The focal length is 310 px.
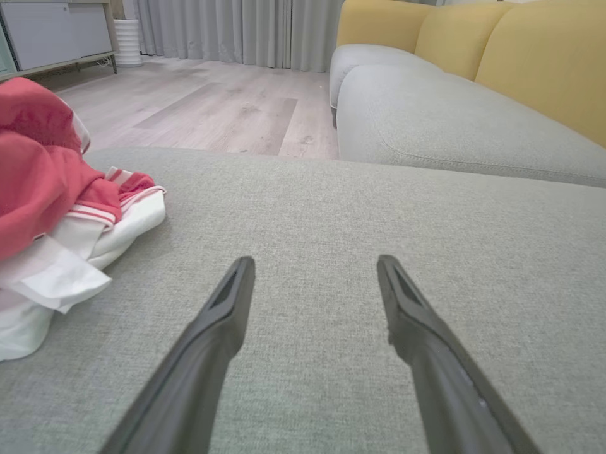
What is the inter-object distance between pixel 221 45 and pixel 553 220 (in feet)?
12.33

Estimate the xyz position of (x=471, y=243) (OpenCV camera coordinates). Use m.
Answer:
(0.131, 0.013, 0.233)

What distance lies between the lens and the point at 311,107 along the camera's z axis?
2.08 metres

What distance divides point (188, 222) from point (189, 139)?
1311 mm

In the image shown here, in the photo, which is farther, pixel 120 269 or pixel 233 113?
pixel 233 113

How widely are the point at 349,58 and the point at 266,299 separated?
1.82 m

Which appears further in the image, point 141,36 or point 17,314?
point 141,36

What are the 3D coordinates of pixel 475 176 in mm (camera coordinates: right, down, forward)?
(211, -62, 369)

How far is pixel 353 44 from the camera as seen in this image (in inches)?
91.18

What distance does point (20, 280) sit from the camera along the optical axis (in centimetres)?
14.3

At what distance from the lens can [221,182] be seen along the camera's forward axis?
305 mm

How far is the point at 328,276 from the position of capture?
0.20 meters

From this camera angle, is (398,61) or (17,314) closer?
(17,314)

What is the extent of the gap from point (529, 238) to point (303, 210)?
0.19 meters

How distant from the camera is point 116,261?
0.20m

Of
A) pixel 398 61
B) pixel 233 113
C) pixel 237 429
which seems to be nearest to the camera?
pixel 237 429

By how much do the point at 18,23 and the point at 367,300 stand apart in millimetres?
2362

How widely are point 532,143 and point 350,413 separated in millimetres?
663

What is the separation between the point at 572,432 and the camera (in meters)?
0.13

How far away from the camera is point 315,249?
0.22m

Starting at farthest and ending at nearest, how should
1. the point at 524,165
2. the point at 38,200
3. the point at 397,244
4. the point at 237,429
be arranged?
the point at 524,165, the point at 397,244, the point at 38,200, the point at 237,429

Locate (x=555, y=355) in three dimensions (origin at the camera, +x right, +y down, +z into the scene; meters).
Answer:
(0.138, 0.070, 0.156)

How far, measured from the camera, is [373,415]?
0.13 m
